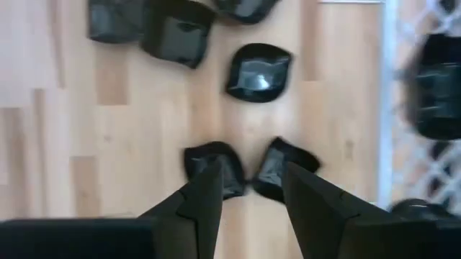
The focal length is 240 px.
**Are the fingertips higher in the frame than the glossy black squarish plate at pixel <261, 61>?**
No

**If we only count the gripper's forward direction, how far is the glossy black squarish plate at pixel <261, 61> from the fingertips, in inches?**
About 10.2 inches

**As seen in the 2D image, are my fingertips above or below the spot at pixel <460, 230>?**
Above

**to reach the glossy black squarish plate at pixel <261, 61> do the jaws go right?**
Yes

